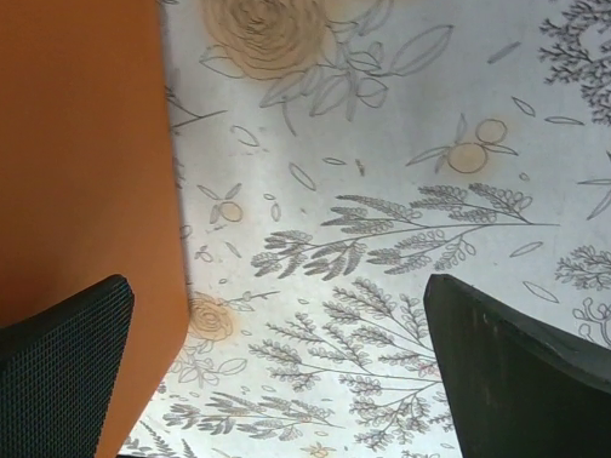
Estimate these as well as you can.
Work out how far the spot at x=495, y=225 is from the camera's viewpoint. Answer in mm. 175 millimetres
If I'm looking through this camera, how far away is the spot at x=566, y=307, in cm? 18.5 centimetres
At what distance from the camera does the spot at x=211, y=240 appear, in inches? 8.5 inches
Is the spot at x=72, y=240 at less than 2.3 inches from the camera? No
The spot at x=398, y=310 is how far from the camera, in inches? 8.1 inches
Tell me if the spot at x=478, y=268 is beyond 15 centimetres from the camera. Yes
